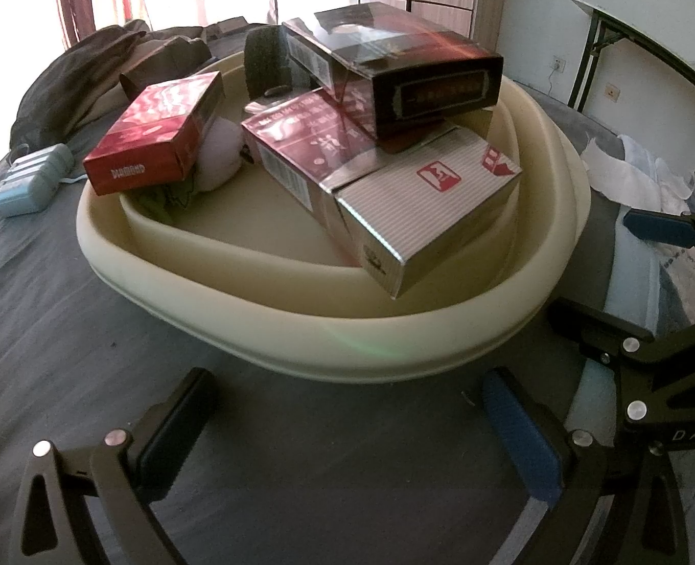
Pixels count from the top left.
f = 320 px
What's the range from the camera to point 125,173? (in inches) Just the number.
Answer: 4
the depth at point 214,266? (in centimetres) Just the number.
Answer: 10
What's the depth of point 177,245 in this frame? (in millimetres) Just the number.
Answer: 99
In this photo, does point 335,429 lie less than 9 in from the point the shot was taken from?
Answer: yes
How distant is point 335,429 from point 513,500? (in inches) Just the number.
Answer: 3
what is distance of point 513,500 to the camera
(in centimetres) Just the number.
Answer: 8
